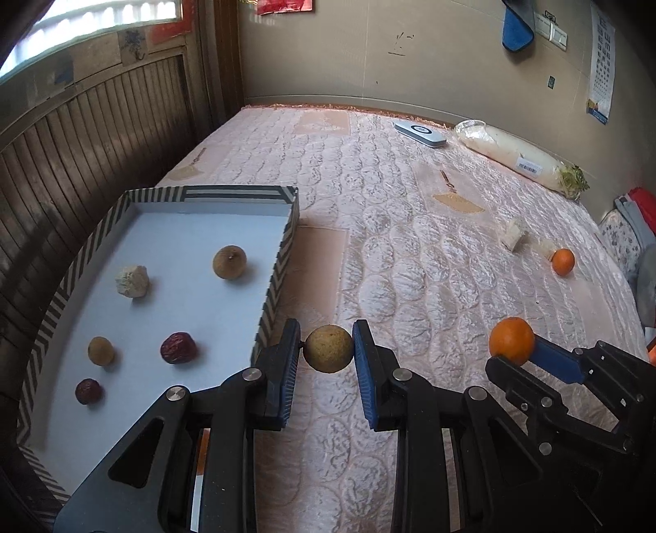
the point at x=269, y=239 camera distance: 227 mm.
the point at x=400, y=152 camera depth: 361 mm.
the point at x=244, y=180 depth value: 294 mm.
the point at x=507, y=186 distance to camera: 330 mm.
depth separation the point at x=314, y=428 to the point at x=210, y=124: 438 mm.
direct distance the point at x=244, y=180–the point at x=400, y=152: 243 mm.
the point at x=301, y=163 distance to camera: 324 mm.
the point at x=314, y=428–the point at x=507, y=186 distance: 441 mm.
